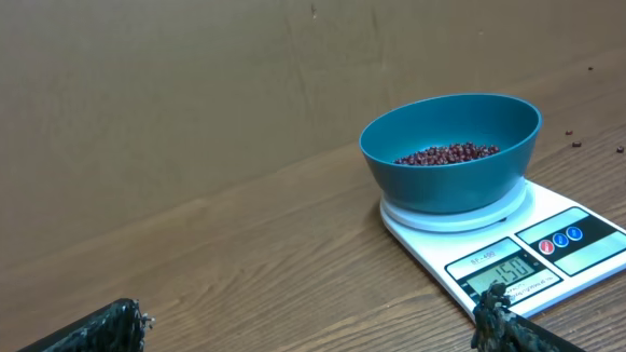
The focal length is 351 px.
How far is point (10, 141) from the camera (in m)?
0.51
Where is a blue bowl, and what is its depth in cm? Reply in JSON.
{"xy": [451, 152], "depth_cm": 39.3}
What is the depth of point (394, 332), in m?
0.28
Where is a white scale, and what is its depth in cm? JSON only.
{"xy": [570, 251], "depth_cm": 28.0}
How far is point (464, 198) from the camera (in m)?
0.30
